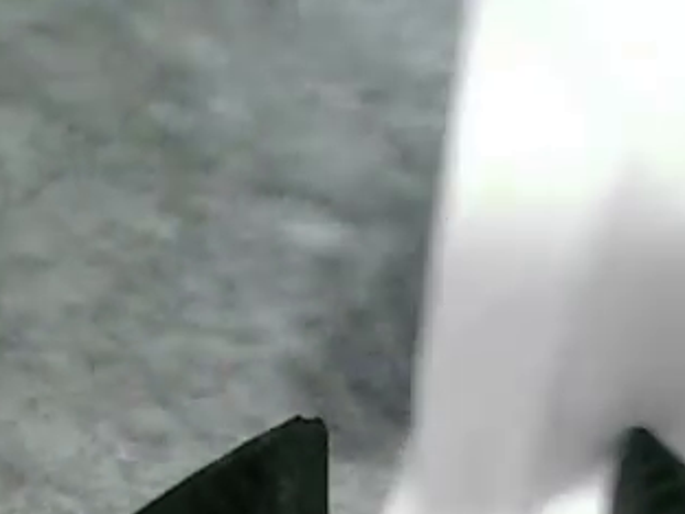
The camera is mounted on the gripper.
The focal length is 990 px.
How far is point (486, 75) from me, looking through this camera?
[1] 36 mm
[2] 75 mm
2
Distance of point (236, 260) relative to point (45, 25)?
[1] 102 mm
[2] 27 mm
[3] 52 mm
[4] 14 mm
2
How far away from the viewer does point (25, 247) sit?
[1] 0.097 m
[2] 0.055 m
1
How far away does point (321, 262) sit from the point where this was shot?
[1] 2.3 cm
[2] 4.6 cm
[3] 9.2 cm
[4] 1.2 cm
3
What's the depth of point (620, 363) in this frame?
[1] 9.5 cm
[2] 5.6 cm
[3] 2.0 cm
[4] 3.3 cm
1
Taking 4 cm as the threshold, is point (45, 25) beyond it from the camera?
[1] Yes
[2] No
1
